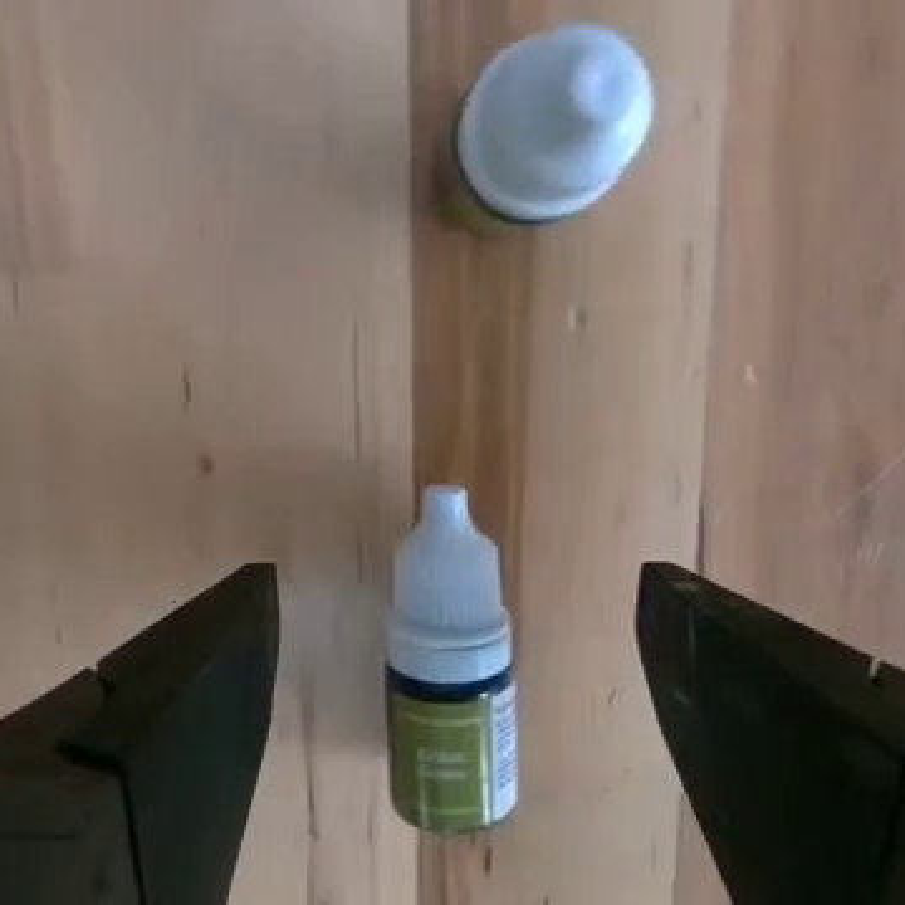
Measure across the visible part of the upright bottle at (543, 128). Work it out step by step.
Physical size ≈ 2.2 cm
Endpoints: (457, 172), (650, 75)
Apparent size = √((650 − 457)² + (172 − 75)²) = 216 px
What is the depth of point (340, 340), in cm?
11.7
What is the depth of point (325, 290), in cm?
11.5
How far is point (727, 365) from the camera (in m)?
0.121
